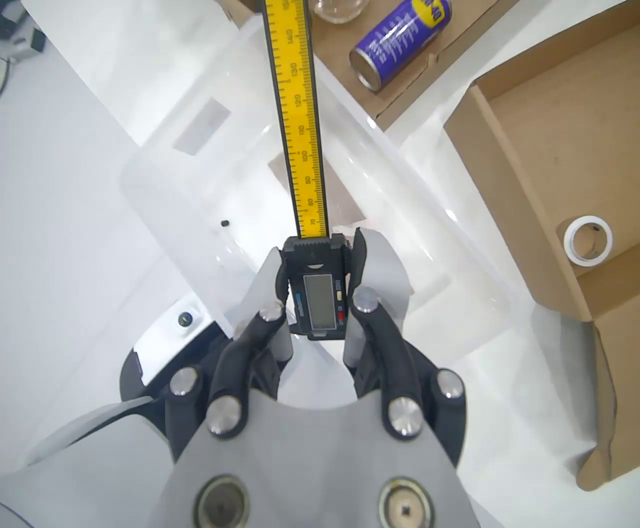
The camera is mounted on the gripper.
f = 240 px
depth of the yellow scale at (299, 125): 99mm
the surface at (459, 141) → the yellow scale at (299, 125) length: 203mm
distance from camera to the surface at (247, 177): 286mm
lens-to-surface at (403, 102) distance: 216mm
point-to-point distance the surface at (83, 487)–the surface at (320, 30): 623mm
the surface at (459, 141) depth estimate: 229mm
